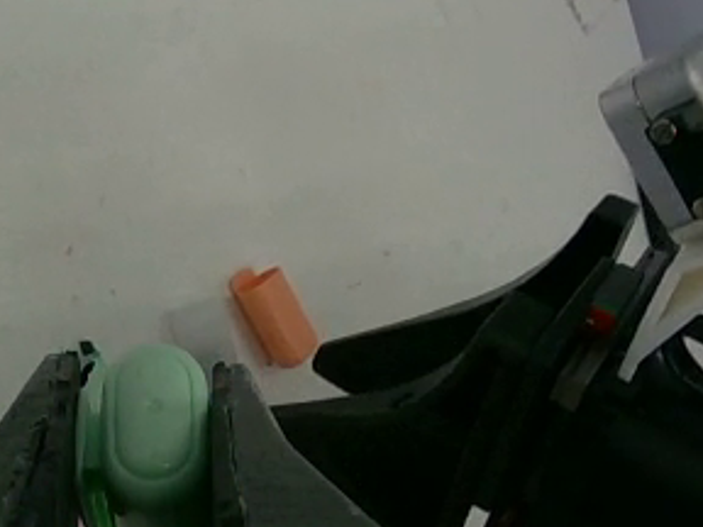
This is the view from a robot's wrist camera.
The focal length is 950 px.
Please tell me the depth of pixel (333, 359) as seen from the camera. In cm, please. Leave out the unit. 35.0
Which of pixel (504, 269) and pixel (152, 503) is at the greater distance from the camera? pixel (504, 269)
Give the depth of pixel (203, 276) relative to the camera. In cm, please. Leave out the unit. 39.8
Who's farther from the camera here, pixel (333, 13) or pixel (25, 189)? pixel (333, 13)
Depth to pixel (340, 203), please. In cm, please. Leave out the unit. 47.1
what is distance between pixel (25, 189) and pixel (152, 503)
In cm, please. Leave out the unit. 24.9
